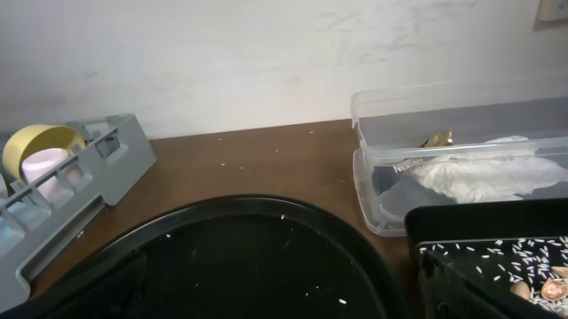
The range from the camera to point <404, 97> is 0.571m.
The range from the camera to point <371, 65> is 0.552m.
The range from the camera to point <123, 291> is 0.083m.
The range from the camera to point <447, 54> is 0.525m.
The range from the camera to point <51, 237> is 0.359m.
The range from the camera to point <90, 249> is 0.384m.
